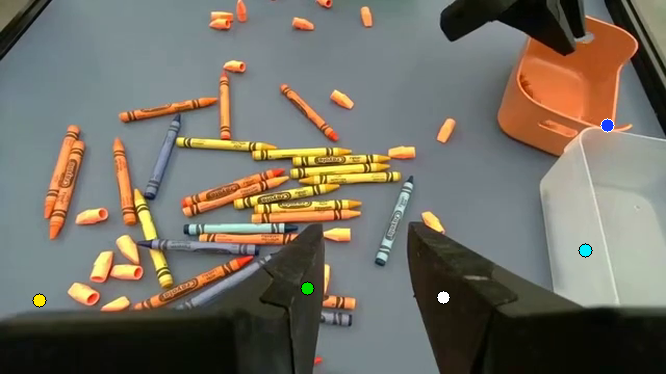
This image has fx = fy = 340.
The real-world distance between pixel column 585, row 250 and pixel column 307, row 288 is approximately 0.249 m.
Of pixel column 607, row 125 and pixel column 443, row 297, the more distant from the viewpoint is pixel column 607, row 125.
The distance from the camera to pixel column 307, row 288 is 0.077 m.
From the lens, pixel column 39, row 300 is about 0.246 m away.
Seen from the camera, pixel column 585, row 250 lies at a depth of 0.240 m.
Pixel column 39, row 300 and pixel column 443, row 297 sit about 0.298 m from each other.
